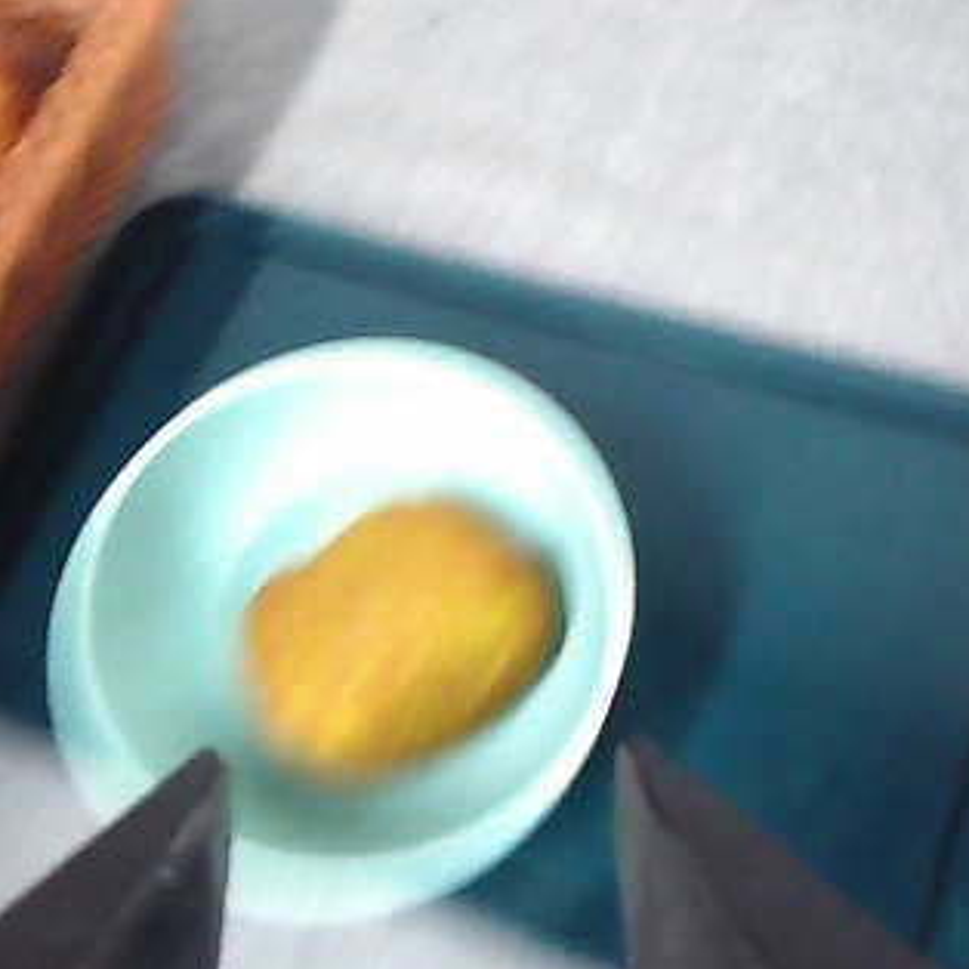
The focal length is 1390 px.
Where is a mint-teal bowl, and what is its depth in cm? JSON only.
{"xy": [143, 652], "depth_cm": 31.0}
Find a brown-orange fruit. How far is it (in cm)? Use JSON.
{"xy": [399, 640], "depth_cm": 29.5}
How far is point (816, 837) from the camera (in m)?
0.307
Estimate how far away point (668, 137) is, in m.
0.390
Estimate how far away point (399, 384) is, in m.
0.312
